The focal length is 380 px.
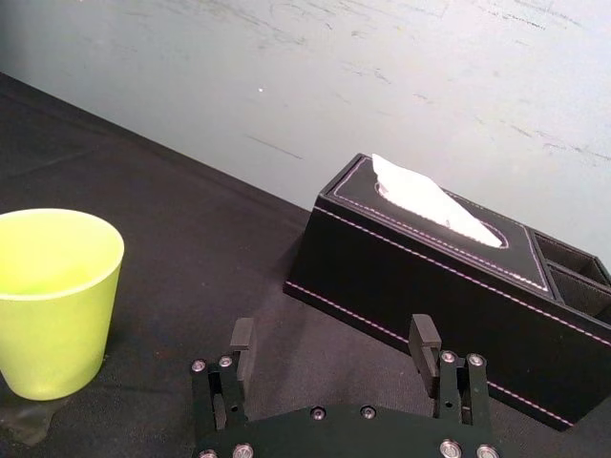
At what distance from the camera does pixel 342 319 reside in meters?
0.303

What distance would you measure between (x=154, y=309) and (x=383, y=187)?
19.2cm

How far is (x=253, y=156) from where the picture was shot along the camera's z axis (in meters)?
0.723

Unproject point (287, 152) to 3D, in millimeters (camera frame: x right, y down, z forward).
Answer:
(-40, -153, 696)

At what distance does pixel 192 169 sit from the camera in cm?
43.6

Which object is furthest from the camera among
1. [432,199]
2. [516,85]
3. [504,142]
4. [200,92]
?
[200,92]

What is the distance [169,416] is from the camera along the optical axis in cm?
20.2

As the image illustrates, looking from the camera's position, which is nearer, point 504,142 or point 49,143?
point 49,143

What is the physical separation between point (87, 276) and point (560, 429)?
337 mm

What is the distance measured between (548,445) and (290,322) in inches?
7.98

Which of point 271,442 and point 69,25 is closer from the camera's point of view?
point 271,442

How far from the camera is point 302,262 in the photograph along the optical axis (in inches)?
11.56

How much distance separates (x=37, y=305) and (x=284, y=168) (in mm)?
594

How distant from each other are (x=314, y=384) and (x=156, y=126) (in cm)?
69.1

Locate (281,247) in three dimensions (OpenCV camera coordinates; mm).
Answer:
(-27, 12, 363)

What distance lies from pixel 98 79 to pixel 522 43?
773 mm

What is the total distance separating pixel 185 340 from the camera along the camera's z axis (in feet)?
0.807

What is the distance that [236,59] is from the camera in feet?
2.151

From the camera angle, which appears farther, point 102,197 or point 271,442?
point 102,197

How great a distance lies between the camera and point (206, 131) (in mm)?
735

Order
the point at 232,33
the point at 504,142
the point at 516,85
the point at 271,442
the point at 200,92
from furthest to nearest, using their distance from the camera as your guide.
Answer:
the point at 200,92 > the point at 232,33 > the point at 504,142 > the point at 516,85 > the point at 271,442

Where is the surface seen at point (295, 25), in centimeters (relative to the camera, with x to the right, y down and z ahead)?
(-2.2, -33.7, 60.0)

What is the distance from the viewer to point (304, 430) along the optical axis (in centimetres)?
11.6
